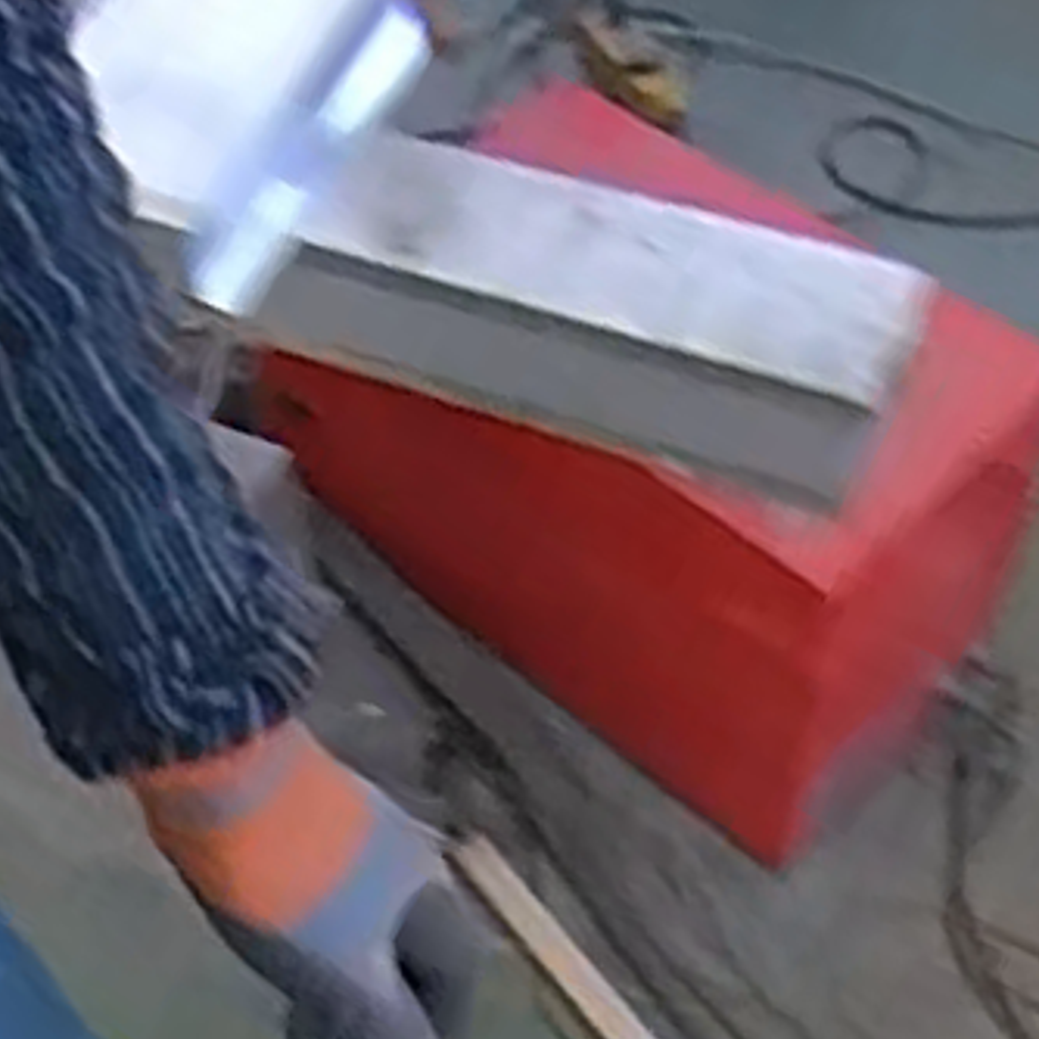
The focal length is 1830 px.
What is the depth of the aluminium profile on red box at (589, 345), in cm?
100.5
